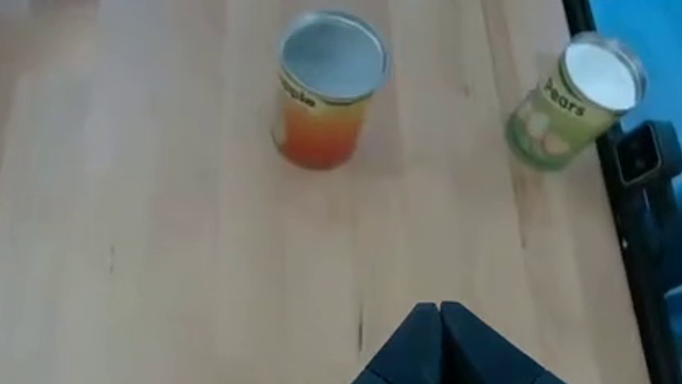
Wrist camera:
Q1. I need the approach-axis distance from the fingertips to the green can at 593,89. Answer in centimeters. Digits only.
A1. 28.8

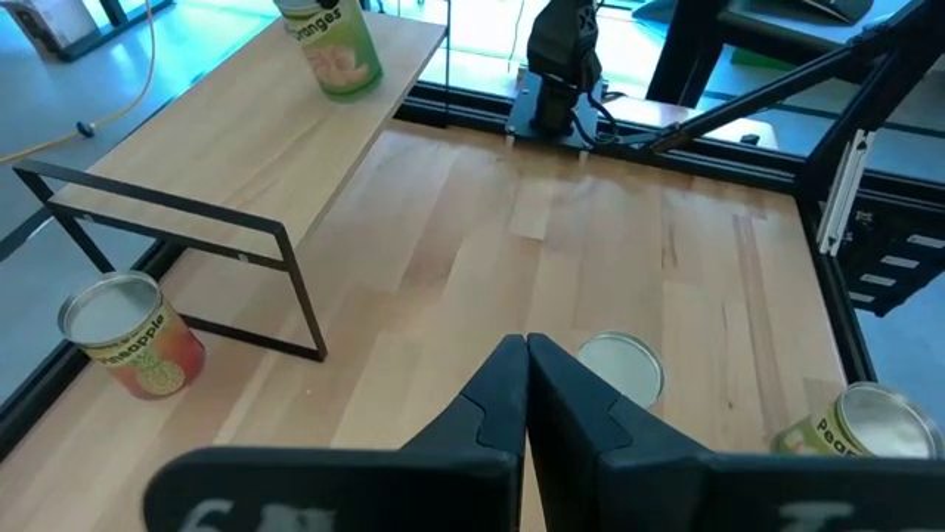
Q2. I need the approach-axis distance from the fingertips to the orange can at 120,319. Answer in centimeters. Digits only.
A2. 22.6

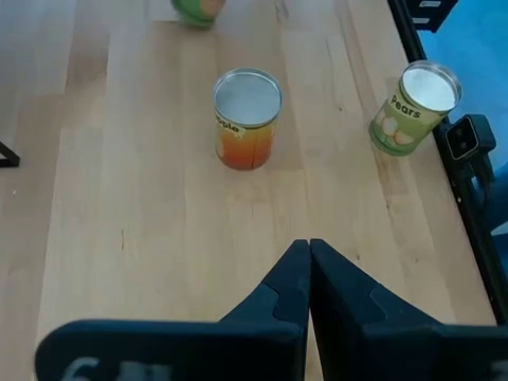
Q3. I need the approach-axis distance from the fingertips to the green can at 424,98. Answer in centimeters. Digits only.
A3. 27.4

